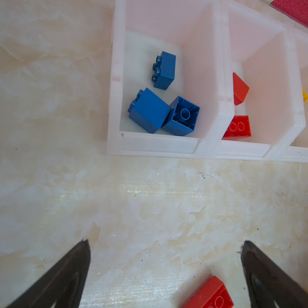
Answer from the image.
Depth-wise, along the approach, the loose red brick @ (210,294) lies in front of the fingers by 5.4 cm.
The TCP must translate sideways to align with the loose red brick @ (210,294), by 5.8 cm right.
